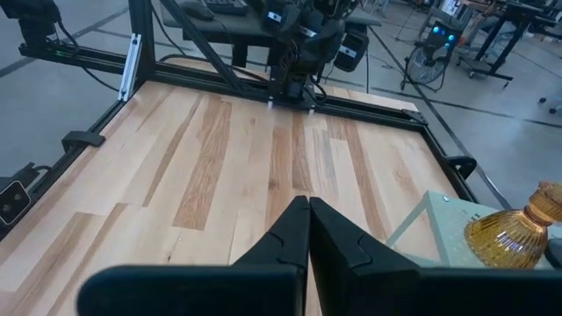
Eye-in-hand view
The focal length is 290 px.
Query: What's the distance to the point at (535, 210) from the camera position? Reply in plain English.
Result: 0.273m or so.
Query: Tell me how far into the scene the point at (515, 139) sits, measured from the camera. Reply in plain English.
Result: I'd estimate 3.056m.
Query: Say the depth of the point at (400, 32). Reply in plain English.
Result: Somewhere near 4.933m.
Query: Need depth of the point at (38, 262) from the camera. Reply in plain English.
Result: 0.332m or so.
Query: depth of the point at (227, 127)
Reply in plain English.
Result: Looks like 0.613m.
